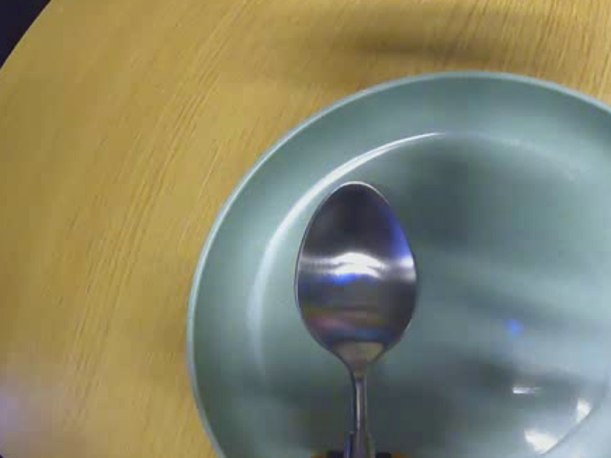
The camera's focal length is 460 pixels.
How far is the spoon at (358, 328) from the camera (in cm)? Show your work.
True size ≈ 3.1 cm
Edges: (306, 328), (405, 328)
Size in the image = 405 - 306 = 99 px
Distance = focal length · true size / size in the image = 460 · 3.1 / 99 = 14.4 cm
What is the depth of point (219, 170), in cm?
20.5
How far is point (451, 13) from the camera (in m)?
0.189
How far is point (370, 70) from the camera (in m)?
0.194
